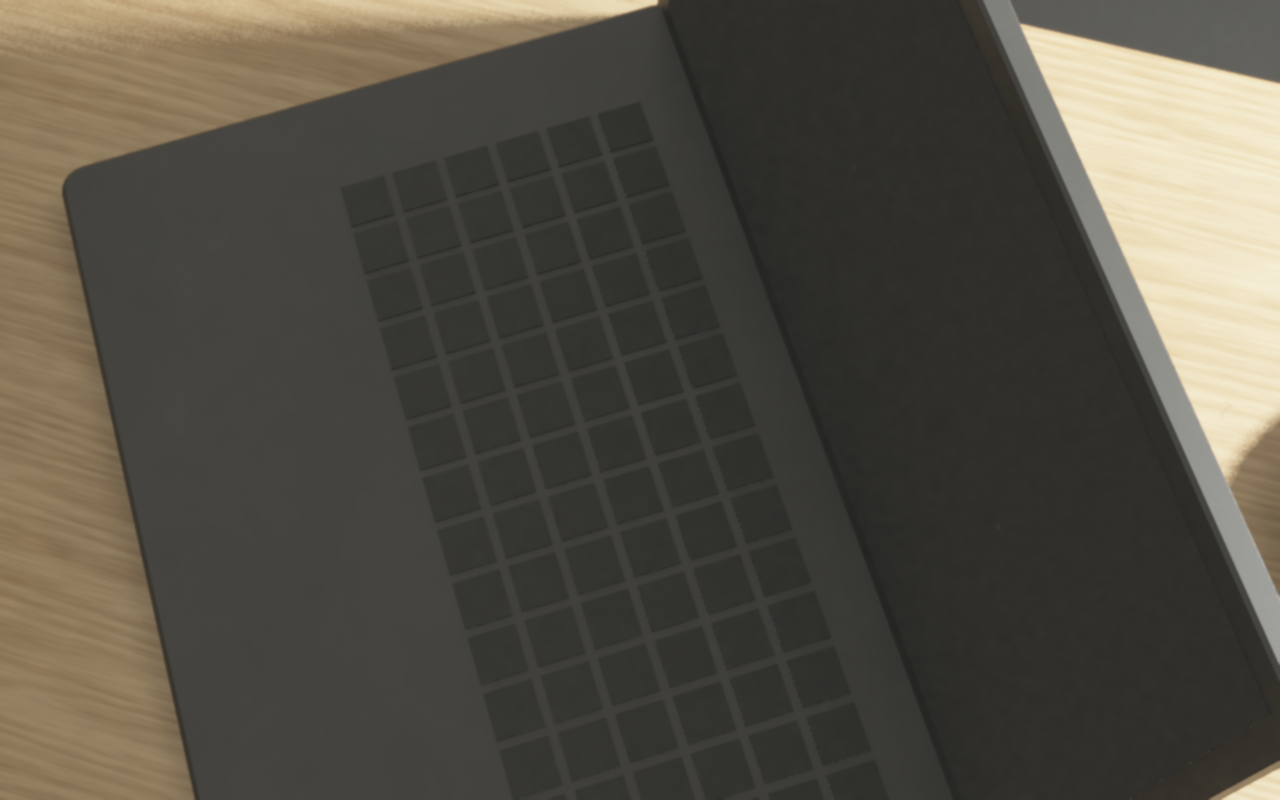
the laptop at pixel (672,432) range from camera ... 24.9 inches
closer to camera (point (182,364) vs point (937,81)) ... point (937,81)
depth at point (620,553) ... 24.3 inches
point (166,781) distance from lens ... 23.9 inches
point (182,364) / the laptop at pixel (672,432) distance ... 6.7 inches
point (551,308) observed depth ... 25.6 inches
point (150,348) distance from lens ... 25.6 inches
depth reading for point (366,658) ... 23.9 inches
